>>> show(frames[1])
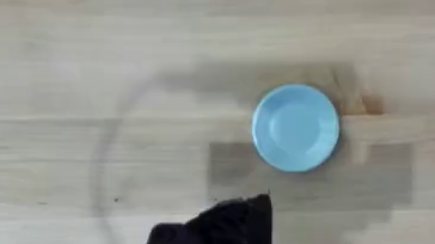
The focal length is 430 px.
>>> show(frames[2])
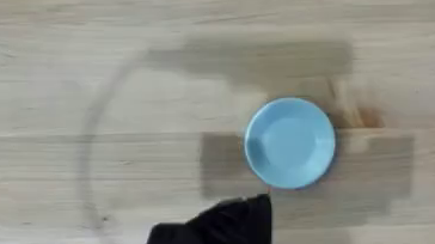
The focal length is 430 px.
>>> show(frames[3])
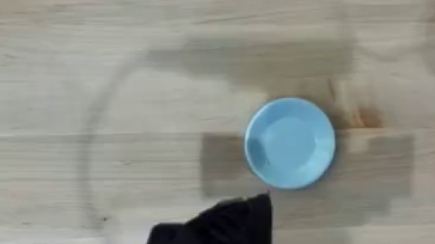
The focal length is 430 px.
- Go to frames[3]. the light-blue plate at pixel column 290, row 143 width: 3.2 in
